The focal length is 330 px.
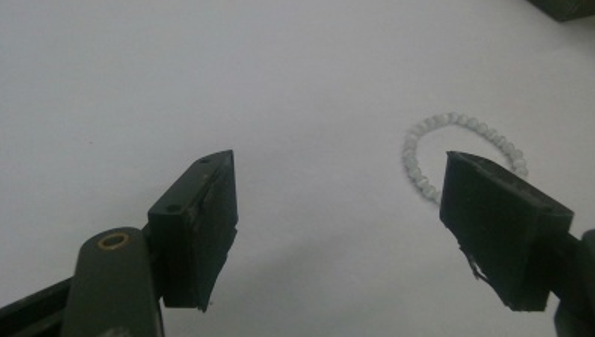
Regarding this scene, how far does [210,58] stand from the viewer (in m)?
0.20

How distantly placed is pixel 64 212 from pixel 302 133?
113mm

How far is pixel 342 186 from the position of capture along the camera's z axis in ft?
0.52

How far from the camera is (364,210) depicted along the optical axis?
0.15 m

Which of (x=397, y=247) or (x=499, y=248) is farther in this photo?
(x=397, y=247)

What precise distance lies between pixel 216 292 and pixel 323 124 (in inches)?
3.95

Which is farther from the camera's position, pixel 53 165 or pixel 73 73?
pixel 73 73

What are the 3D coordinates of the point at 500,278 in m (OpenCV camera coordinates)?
(0.048, 0.026, 0.076)

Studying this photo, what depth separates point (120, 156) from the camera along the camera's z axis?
6.24 inches

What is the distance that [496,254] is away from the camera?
7.8 centimetres

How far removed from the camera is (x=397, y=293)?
0.428 feet

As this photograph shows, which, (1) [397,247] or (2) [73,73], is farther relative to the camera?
(2) [73,73]

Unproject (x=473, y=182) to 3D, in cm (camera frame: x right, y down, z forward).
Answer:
(4.8, 0.4, 8.7)

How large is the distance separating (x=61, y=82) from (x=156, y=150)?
76 mm

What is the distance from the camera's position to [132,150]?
16.1 centimetres

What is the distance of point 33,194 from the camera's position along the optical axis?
0.472 feet

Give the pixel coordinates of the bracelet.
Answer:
(440, 148)

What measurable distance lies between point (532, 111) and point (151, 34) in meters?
0.25
